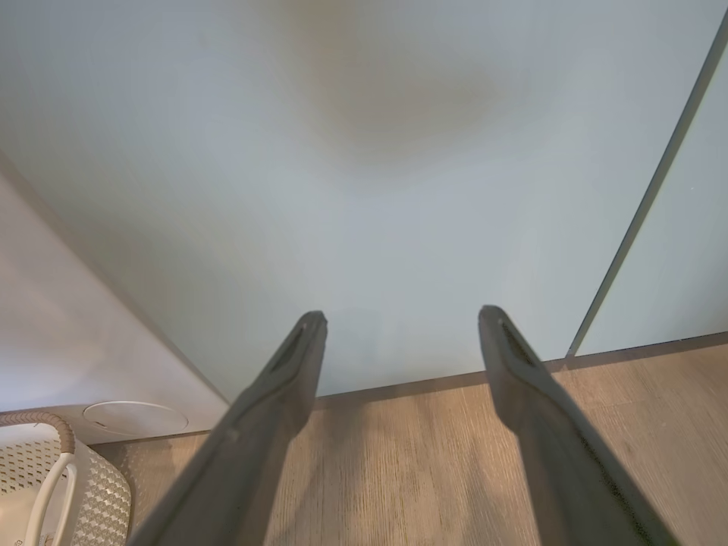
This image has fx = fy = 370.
(1) Estimate the distance between the camera and the point at [538, 205]. Use cm. Reply in plain English.
Solution: I'd say 25.7 centimeters.
(2) Any idea how far the point at [538, 205] is from the point at [131, 58]? Use cm. Reply in plain English.
Solution: Best guess: 25.1 centimeters.
(3) distance the point at [635, 305] and the point at [102, 74]
Use cm. Reply in plain English.
Solution: About 47.6 centimeters, straight-line.
(4) How far away does the point at [635, 305] sit from the point where this was shot? Use cm. Reply in plain English.
Solution: Somewhere near 37.0 centimeters.
(5) How far apart are the point at [108, 103] and the point at [314, 296] in real space, point to point? Use cm. Reply in plain English.
Solution: Estimated: 18.3 centimeters.
(6) Please compare the point at [314, 296] and the point at [131, 58] and say which is nearer to the camera. Reply in plain English.
Solution: Closer: the point at [131, 58]
